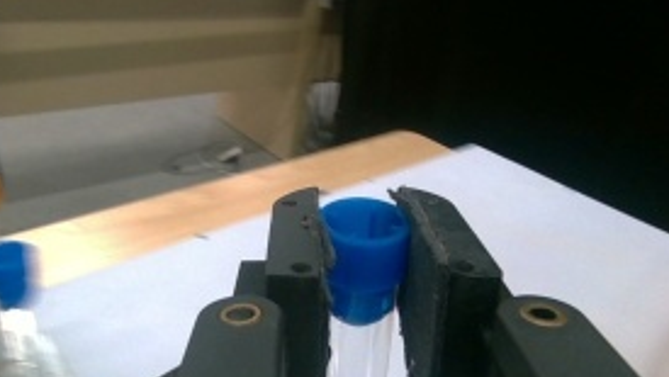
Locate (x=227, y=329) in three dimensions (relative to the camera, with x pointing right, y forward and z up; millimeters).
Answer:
(-14, 67, -18)

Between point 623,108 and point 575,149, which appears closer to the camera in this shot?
point 623,108

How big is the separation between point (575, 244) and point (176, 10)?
4.499 feet

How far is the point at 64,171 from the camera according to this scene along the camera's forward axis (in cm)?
177.6

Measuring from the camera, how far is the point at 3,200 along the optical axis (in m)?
1.56

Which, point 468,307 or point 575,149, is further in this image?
point 575,149

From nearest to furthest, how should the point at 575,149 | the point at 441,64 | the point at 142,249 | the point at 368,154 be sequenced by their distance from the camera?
the point at 142,249 < the point at 368,154 < the point at 575,149 < the point at 441,64

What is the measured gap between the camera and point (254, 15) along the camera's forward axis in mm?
1721

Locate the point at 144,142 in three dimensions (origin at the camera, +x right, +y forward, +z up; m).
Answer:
(-0.759, 2.075, 0.184)

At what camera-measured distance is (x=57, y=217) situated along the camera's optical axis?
1525mm

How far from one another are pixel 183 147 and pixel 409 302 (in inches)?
82.09

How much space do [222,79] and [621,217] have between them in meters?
1.42

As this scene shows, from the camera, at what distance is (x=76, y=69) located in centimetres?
141.9

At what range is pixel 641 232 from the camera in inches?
21.13

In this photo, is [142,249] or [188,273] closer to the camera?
[188,273]

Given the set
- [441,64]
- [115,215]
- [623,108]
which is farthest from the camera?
[441,64]

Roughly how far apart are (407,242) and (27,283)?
0.436 feet

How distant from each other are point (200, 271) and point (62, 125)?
203.0cm

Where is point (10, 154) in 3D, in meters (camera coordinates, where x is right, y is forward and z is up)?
(-1.162, 1.825, 0.124)

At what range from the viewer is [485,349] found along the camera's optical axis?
8.0 centimetres

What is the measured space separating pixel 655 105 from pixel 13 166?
187.1 centimetres

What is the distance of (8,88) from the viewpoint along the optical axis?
1.32 meters

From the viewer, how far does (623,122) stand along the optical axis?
1144 millimetres
